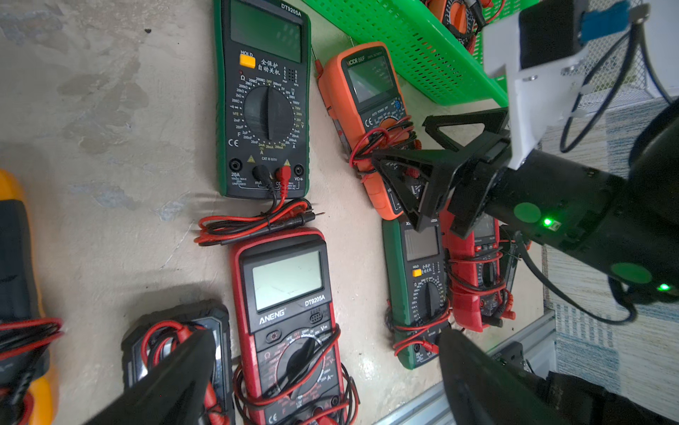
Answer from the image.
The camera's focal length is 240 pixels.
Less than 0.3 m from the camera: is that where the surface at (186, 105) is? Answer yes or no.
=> yes
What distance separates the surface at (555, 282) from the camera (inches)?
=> Approximately 22.9 in.
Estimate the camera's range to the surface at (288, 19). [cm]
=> Estimated at 21.3 cm.
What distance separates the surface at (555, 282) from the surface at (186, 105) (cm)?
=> Just about 81.6 cm.
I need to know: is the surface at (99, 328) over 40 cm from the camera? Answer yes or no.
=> no
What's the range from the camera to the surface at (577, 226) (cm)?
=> About 15.1 cm from the camera.
